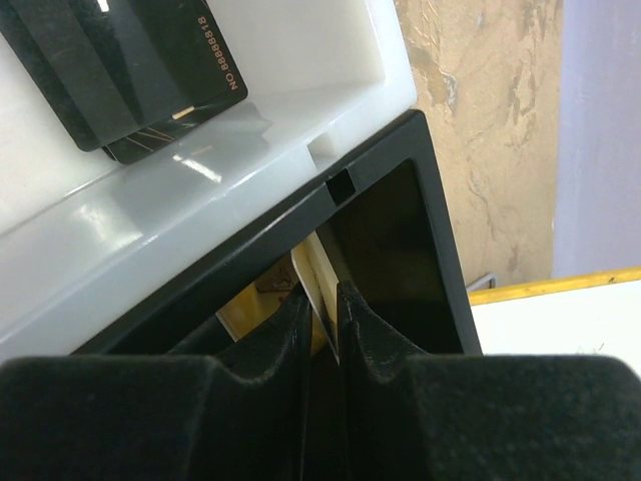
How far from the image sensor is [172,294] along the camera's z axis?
0.074 m

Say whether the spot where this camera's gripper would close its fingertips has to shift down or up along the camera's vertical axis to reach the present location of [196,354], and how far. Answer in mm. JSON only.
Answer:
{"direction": "down", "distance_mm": 28}

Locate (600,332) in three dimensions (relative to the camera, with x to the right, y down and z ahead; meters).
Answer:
(0.145, 0.046, 0.206)

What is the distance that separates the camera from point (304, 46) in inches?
4.23

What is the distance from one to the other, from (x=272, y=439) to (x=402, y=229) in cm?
8.5

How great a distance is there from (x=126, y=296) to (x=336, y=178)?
50 mm

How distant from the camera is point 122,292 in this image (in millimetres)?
70

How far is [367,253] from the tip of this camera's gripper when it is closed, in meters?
0.023

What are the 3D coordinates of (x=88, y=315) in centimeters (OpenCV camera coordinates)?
(-4.1, 1.2, 6.7)

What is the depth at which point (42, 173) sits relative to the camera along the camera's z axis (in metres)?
0.118

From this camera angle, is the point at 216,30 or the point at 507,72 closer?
the point at 216,30

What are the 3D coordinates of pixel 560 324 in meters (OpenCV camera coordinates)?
(0.121, 0.041, 0.203)

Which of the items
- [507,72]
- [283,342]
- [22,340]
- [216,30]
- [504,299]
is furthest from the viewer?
[507,72]

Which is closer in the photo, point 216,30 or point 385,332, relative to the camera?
point 385,332

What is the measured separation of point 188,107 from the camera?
134 mm

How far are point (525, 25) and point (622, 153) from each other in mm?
147

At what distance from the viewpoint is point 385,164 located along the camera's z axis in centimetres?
10.0

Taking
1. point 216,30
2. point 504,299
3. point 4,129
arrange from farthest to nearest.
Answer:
point 504,299, point 216,30, point 4,129

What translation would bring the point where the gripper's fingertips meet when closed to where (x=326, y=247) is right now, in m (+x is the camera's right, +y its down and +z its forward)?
(0.001, -0.015, 0.027)

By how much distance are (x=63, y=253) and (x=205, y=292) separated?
0.101 feet

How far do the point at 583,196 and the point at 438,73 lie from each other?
22.9 cm

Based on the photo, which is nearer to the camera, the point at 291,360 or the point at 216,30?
the point at 291,360

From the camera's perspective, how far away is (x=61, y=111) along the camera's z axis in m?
0.113

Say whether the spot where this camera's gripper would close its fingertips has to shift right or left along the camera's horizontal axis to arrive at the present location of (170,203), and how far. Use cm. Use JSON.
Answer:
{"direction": "left", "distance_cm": 3.1}

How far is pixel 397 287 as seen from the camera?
0.512ft

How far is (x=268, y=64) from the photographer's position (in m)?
0.126
